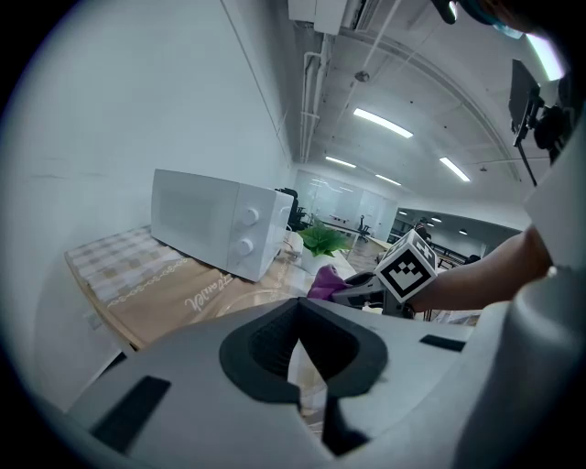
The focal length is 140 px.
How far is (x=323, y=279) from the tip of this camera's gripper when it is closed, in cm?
20.1

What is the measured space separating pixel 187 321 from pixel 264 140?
90.77 inches

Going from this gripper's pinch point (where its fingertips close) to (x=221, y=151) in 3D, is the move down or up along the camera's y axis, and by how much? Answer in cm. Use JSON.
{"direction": "up", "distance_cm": 75.9}

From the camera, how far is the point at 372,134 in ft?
10.58

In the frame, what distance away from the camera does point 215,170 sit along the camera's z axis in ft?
3.43

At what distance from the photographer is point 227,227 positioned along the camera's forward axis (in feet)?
1.08

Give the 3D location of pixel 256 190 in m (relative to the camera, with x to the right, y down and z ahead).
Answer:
(-0.087, -0.095, 0.301)

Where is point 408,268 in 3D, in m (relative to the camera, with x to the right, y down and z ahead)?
(0.151, 0.048, 0.150)

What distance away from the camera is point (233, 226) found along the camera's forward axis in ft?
1.07

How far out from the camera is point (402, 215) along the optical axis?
5.08 meters

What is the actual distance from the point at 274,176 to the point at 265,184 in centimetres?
62.4

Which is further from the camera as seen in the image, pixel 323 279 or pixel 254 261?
pixel 254 261

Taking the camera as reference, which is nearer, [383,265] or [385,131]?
[383,265]

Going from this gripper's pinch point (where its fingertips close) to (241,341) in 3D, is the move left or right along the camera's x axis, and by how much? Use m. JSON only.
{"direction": "left", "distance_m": 0.034}

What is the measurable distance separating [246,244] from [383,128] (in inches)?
177.78

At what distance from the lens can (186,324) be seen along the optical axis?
7.03 inches

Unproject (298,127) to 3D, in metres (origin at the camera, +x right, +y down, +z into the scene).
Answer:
(0.078, -2.891, 3.278)

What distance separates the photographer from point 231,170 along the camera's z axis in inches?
51.41

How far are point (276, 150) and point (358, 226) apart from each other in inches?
169.46

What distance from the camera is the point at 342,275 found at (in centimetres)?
55.4

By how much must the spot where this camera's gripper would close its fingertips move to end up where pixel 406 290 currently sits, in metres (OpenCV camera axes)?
(0.144, 0.026, 0.040)

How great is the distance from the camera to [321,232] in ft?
1.51

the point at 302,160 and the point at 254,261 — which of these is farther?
the point at 302,160

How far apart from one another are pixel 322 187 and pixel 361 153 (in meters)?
1.96

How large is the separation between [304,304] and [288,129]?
373.6 cm

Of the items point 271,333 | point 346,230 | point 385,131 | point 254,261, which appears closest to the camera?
point 271,333

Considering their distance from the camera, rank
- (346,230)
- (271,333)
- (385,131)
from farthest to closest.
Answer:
(385,131), (346,230), (271,333)
